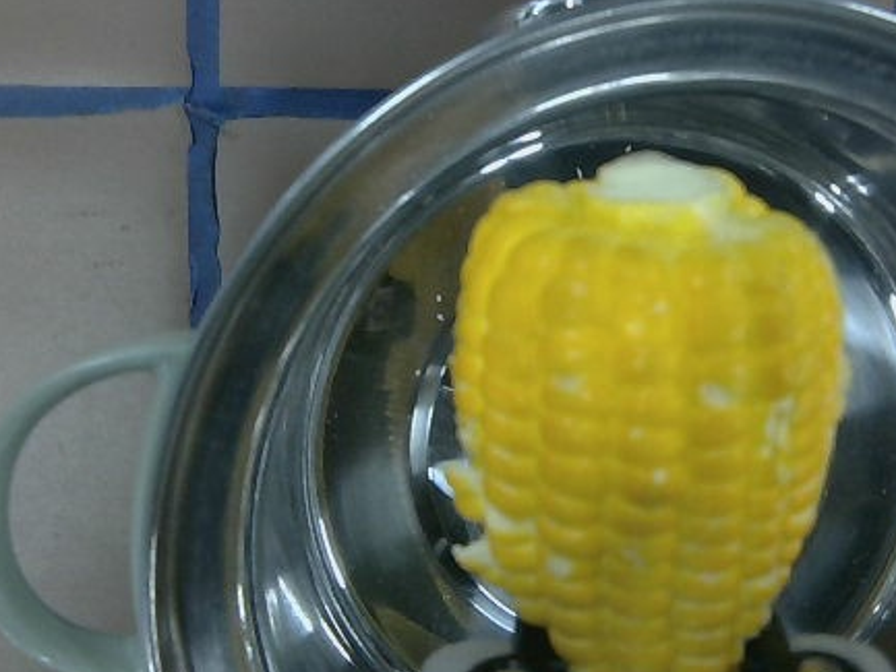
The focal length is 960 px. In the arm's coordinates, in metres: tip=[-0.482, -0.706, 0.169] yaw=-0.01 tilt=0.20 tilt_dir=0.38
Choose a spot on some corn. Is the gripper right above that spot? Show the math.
Corn: at (648, 350)
Spot straight below the gripper: (510, 407)
Error right in the picture ≈ -0.011 m (measured parallel to the ground, though from here the point appears right of the landing spot)
Error up in the picture ≈ 0.050 m
Picture right, in the arm's axes = (cos(yaw), sin(yaw)) = (cos(-0.01), sin(-0.01)) = (1.000, -0.010)
Picture up, in the arm's axes = (-sin(yaw), cos(yaw)) = (0.010, 1.000)
Move = error right · picture right + error up · picture up = -0.011 · (1.000, -0.010) + 0.050 · (0.010, 1.000) = (-0.010, 0.050) m
Goal = tip + move = (-0.482, -0.706) + (-0.010, 0.050) = (-0.492, -0.656) m
Distance to move = √((-0.010)² + 0.050²) = 0.051 m
Lined up (within 0.02 m)? 0.051 ≥ 0.02, so no
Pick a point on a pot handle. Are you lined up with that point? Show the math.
Pot handle: at (96, 656)
Spot straight below the gripper: (510, 407)
Error right in the picture ≈ -0.100 m
Error up in the picture ≈ -0.022 m
Picture right, in the arm's axes = (cos(yaw), sin(yaw)) = (cos(-0.01), sin(-0.01)) = (1.000, -0.010)
Picture up, in the arm's axes = (-sin(yaw), cos(yaw)) = (0.010, 1.000)
Move = error right · picture right + error up · picture up = -0.100 · (1.000, -0.010) + (-0.022) · (0.010, 1.000) = (-0.100, -0.021) m
Goal = tip + move = (-0.482, -0.706) + (-0.100, -0.021) = (-0.582, -0.727) m
Distance to move = √((-0.100)² + (-0.021)²) = 0.102 m
Lined up (within 0.02 m)? 0.102 ≥ 0.02, so no
